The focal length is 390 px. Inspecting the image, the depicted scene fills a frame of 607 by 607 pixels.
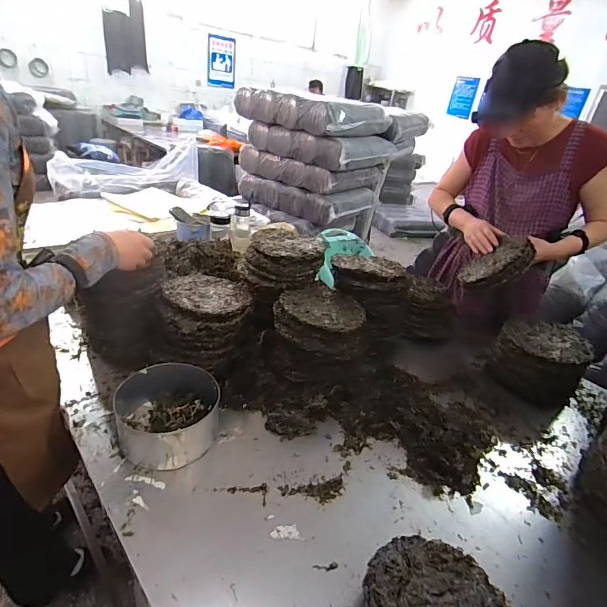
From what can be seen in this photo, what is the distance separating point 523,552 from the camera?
66.3 cm

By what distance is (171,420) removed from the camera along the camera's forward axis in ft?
2.529

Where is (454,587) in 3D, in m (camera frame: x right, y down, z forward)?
(0.210, 0.396, 0.538)

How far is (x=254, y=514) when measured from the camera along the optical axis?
650 millimetres

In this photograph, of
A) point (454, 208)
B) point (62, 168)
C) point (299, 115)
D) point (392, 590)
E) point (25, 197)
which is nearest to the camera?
point (392, 590)

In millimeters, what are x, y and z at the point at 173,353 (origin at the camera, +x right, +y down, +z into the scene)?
(-282, 108, 833)

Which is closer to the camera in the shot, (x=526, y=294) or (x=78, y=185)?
(x=526, y=294)

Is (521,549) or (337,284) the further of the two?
(337,284)

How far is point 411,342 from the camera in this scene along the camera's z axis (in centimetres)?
119.9

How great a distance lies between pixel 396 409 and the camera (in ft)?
2.950

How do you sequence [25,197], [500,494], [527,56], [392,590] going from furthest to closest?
[527,56], [500,494], [25,197], [392,590]

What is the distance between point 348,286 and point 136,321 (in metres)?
0.530

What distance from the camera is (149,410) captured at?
805 mm

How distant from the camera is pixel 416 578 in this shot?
0.540m

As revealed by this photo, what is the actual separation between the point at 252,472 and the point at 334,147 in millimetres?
2406

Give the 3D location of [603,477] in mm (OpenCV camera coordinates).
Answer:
(557, 323, 717)

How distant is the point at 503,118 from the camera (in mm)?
1141

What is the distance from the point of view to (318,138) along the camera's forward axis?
2.694 meters

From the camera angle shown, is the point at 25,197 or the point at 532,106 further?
the point at 532,106

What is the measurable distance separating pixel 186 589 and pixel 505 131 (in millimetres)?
1355

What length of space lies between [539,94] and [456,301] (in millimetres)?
688

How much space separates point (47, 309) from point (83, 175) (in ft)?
5.659

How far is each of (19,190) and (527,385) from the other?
3.825 feet
